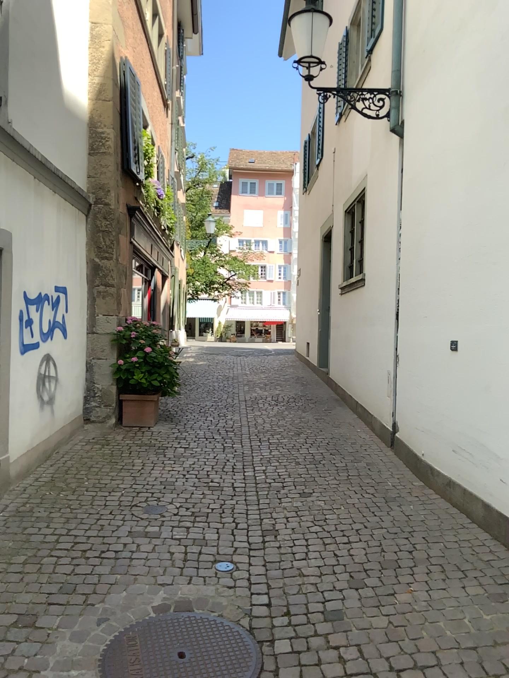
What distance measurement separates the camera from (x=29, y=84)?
4.83 meters

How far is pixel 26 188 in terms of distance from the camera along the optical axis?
15.6ft

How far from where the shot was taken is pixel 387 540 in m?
3.66

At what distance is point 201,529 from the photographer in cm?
388

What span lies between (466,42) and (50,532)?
455 cm

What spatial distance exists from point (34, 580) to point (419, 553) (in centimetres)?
225

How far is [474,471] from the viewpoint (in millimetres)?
3900

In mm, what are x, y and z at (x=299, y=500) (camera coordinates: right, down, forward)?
(344, 1280, 4414)

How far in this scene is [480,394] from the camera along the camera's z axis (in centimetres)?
387

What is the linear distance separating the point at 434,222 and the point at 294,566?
2.98 meters

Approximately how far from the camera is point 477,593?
2.98m

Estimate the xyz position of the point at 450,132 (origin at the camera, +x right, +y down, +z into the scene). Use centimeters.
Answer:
(153, -161, 443)

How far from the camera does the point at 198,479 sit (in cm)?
490

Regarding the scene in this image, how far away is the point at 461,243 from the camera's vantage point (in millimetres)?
4215

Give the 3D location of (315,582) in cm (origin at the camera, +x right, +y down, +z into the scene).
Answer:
(34, 138, 317)

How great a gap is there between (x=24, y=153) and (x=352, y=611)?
412 centimetres

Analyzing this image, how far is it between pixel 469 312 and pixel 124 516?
9.43 ft

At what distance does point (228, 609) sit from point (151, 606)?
0.40 m
